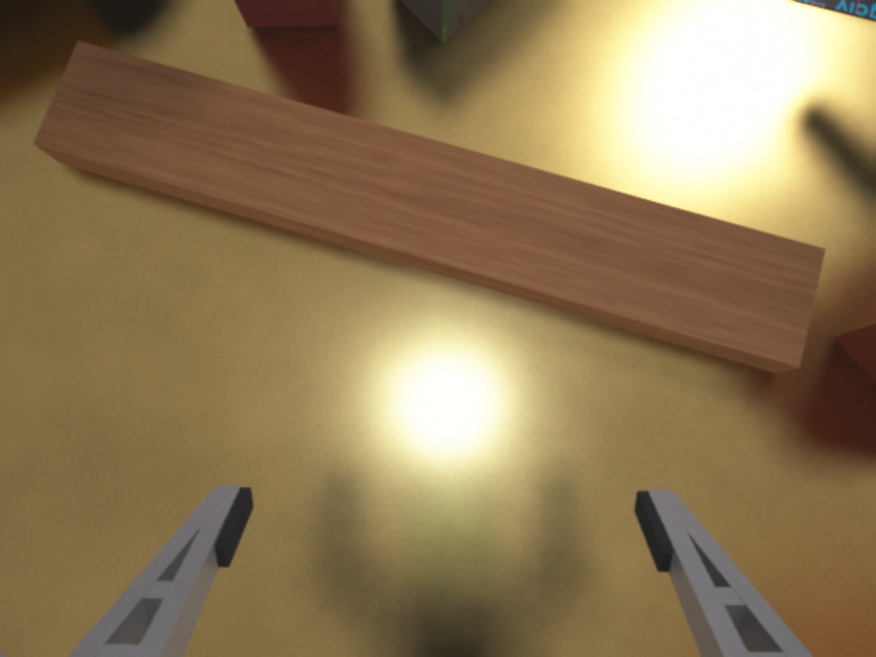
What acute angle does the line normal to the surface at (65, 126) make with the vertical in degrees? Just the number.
0

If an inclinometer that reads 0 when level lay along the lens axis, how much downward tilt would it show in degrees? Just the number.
80

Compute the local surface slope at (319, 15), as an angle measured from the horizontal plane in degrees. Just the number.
90

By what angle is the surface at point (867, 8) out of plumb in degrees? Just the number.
89

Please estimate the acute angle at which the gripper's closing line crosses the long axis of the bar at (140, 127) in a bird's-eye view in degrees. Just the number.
17

